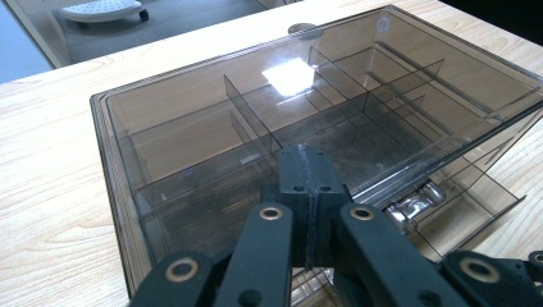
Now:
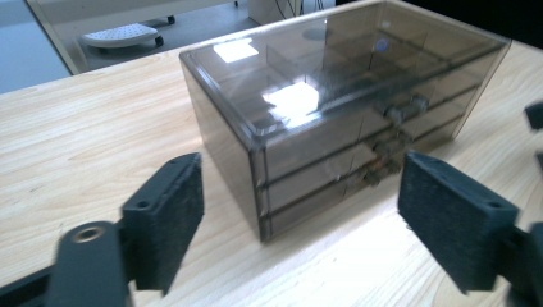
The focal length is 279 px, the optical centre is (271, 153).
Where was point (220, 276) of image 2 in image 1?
out of view
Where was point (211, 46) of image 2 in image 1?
[139, 83]
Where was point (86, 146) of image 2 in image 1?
[0, 192]
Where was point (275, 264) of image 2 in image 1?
out of view
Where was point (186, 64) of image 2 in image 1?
[92, 119]
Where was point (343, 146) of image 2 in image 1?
hidden
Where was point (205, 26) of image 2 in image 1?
out of view
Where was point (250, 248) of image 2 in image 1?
out of view
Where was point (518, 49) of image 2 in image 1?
out of view
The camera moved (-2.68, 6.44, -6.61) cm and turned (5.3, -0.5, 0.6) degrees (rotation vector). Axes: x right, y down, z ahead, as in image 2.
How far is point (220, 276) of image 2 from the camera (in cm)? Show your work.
In image 1: out of view, so can't triangulate
Depth by eye ≈ 20.0 cm
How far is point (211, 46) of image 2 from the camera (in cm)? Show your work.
In image 1: (139, 83)
Lens distortion: small
Corrected for the turn = (139, 83) rotated by (-5.3, 0.5, -0.6) degrees = (144, 111)
Shift in x = 144 − 211 = -67 px
Pixels from centre = 144 − 271 = -127 px
Depth = (focal length × move right − pixels from centre × move ahead) ÷ shift = (279 × (-2.68) − (-127) × (-6.61)) ÷ (-67) = (-747.72 − 839.47) ÷ (-67) = -1587.19 ÷ (-67) = 23.7 cm
